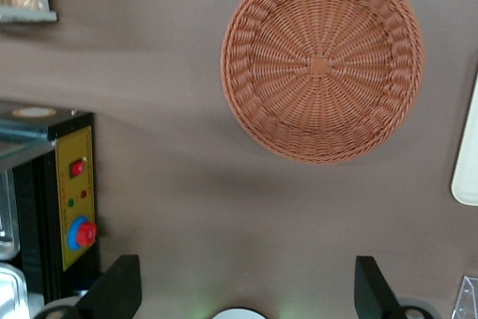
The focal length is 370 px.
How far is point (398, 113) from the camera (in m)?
0.538
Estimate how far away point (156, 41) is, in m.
0.596
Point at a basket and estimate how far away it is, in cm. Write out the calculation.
Position in the image: (322, 58)
Opposite edges: (222, 61), (423, 61)
Size in pixels = 423 - 222 = 201 px
Actual size: about 28.9 cm
Depth = focal length * actual size / size in pixels = 370 * 28.9 / 201 = 53.2 cm
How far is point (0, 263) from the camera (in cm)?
59.8
